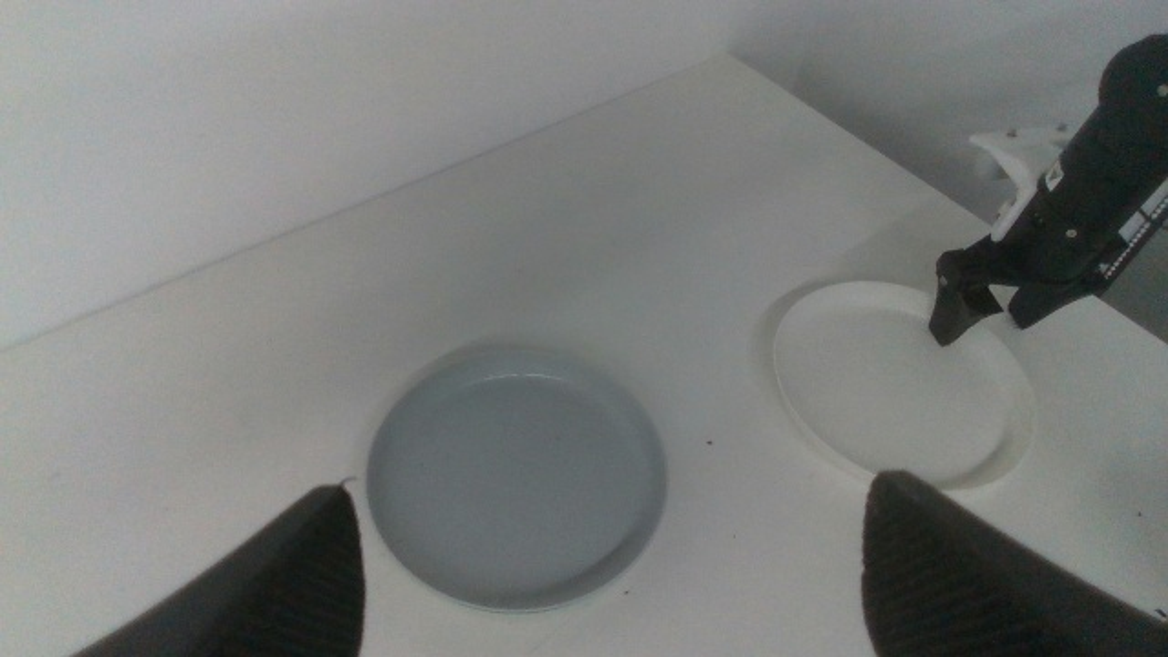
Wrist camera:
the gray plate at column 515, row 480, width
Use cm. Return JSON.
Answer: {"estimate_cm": 18.7}
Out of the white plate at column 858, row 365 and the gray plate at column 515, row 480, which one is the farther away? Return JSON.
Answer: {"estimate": "white plate"}
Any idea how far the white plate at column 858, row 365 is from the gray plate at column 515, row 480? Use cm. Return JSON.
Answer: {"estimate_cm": 26.6}
